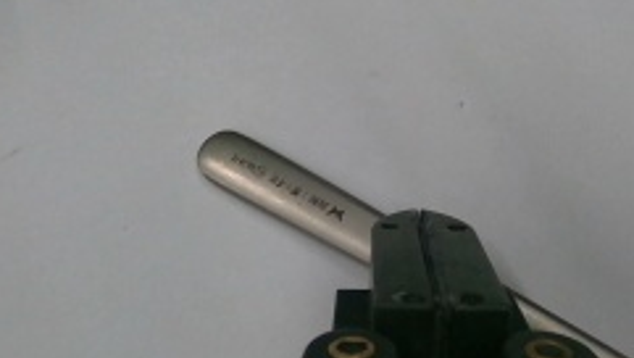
1. Camera-to-surface at (495, 185) range?
~119 millimeters
2. So how far away from us is the surface at (124, 325) in this picture?
~118 millimeters
3. In three-dimensional space, how far apart are the surface at (40, 101) and the surface at (290, 206)?
~73 millimeters
4. What is the distance between the surface at (67, 254) and the surface at (495, 185), measured point to point?
~94 millimeters
5. For my depth test, please say which of the surface at (40, 101) and the surface at (67, 254) is the farther object.
the surface at (40, 101)
6. What depth would a depth sensor at the camera report for the surface at (90, 106)?
~147 millimeters
7. Range to the surface at (332, 143)?
~131 millimeters
